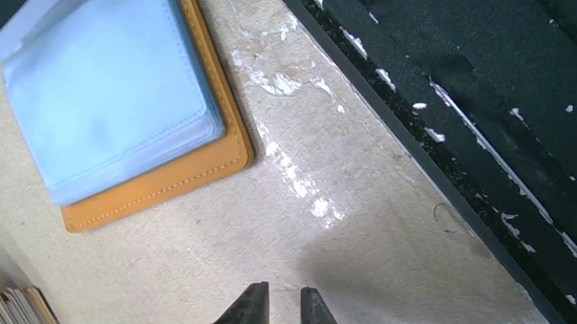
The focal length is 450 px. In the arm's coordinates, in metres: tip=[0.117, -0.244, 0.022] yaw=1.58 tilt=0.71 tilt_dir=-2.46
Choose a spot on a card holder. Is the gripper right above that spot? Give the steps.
Card holder: pixel (113, 104)
Going straight down, the gripper lands at: (307, 278)
Offset right in the image ~ -0.071 m
Offset up in the image ~ 0.059 m
Image right, in the arm's axes = (cos(yaw), sin(yaw)) = (cos(1.58), sin(1.58)) = (-0.009, 1.000)
Image up, in the arm's axes = (-sin(yaw), cos(yaw)) = (-1.000, -0.009)
Move = offset right * image right + offset up * image up = -0.071 * (-0.009, 1.000) + 0.059 * (-1.000, -0.009) = (-0.058, -0.072) m
Target = tip + move = (0.117, -0.244) + (-0.058, -0.072) = (0.059, -0.316) m
Distance to move = sqrt((-0.058)**2 + (-0.072)**2) = 0.092 m
Lined up (within 0.02 m)? 0.092 >= 0.02, so no
